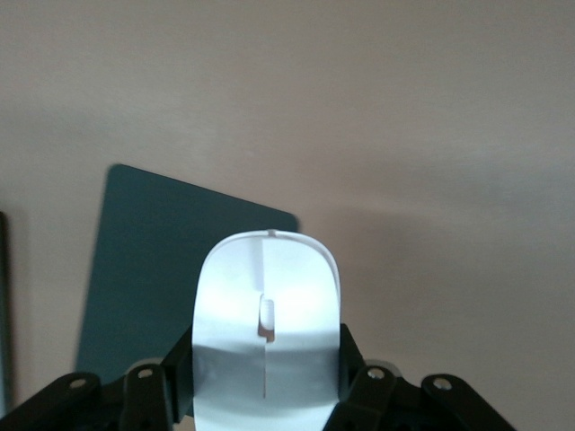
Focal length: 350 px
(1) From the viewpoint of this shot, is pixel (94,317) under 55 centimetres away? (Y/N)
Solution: Y.
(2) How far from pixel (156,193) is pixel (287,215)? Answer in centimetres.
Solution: 10.8 centimetres.
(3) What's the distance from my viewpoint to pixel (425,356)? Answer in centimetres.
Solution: 29.2 centimetres.
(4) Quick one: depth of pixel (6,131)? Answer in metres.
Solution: 0.283 metres.
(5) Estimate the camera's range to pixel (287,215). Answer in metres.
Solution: 0.278 metres.
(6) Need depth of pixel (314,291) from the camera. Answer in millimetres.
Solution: 125 millimetres.
